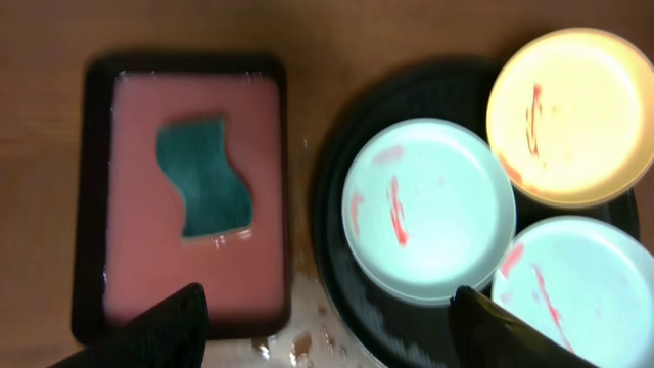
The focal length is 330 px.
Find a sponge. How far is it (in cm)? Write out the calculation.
Position in the image: (191, 158)
Edge pixels: (185, 122), (221, 232)
Apparent span = √((221 - 185)² + (232 - 122)²) = 116 px
Physical span ≈ 11.0 cm
Depth = focal length · physical span / apparent span = 330 · 11.0 / 116 = 31.3 cm
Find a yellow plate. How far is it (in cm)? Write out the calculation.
Position in the image: (570, 117)
Edge pixels: (570, 29), (570, 207)
Apparent span = 207 - 29 = 178 px
Physical span ≈ 18.9 cm
Depth = focal length · physical span / apparent span = 330 · 18.9 / 178 = 35.0 cm
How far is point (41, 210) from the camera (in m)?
0.322
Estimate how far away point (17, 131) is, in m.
0.328
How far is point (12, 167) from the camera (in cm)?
32.4
